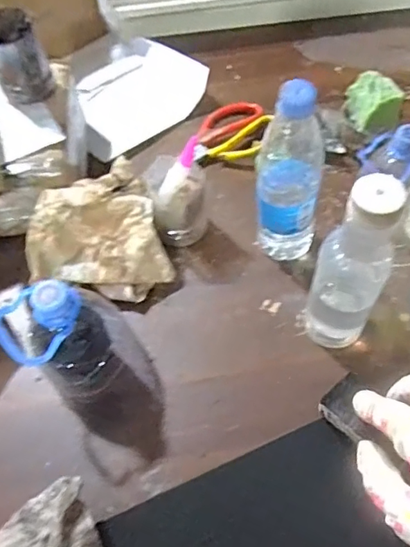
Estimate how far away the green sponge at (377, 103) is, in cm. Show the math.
Edges: (372, 70), (372, 136)
Actual size ≈ 8.2 cm
Size in the image = 136 − 70 = 66 px
Focal length ≈ 490 px
Depth = focal length × actual size / size in the image = 490 × 8.2 / 66 = 60.9 cm
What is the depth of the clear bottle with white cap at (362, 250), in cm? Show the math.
Edges: (376, 172), (333, 349)
Actual size ≈ 16.8 cm
Size in the image = √((376 − 333)² + (349 − 172)²) = 182 px
Depth = focal length × actual size / size in the image = 490 × 16.8 / 182 = 45.2 cm
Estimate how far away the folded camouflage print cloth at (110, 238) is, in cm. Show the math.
Edges: (26, 261), (171, 261)
Actual size ≈ 16.3 cm
Size in the image = 171 − 26 = 145 px
Depth = focal length × actual size / size in the image = 490 × 16.3 / 145 = 55.1 cm
